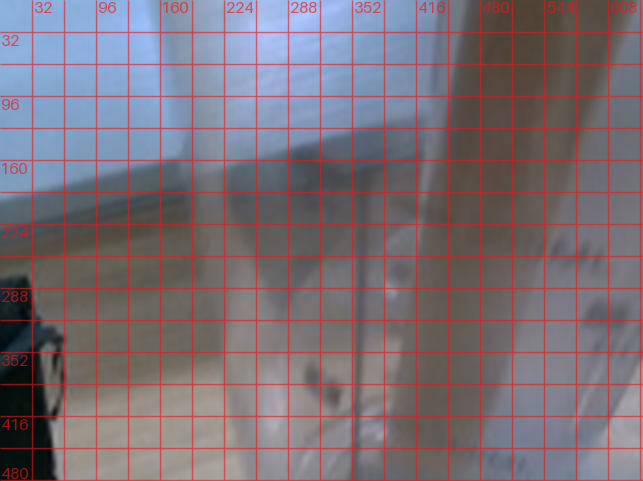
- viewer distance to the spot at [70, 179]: 214 mm
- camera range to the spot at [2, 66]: 239 mm
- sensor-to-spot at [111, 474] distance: 175 mm
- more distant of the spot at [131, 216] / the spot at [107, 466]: the spot at [131, 216]
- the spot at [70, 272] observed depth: 207 mm
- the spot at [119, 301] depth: 202 mm
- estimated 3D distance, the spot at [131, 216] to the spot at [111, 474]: 68 mm
